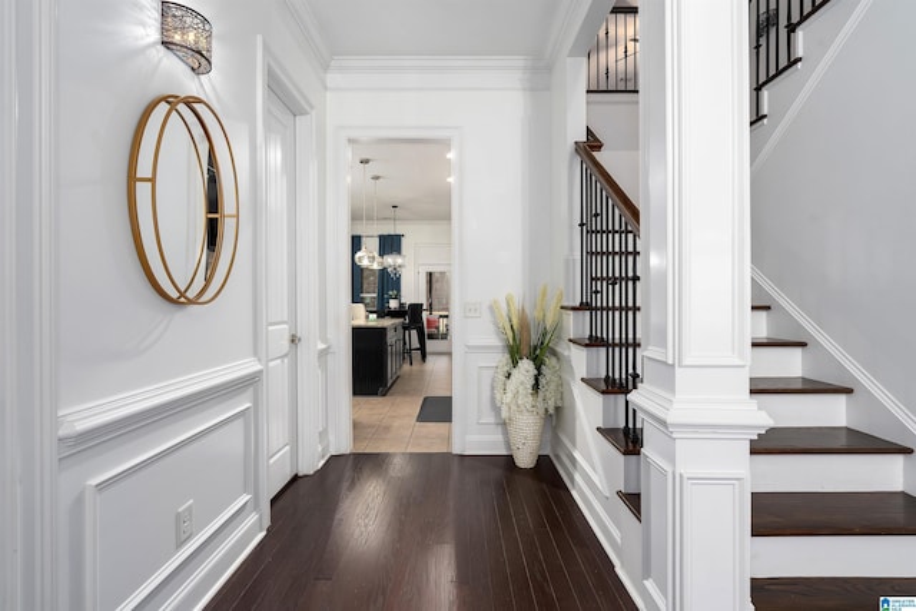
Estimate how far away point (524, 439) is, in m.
3.125
